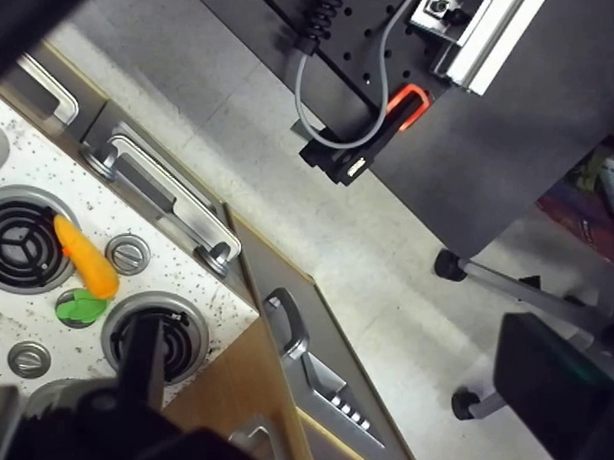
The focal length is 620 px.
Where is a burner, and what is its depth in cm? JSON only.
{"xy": [13, 246], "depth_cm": 71.3}
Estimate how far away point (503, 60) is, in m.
0.490
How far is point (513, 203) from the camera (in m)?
0.588
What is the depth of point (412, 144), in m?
0.560
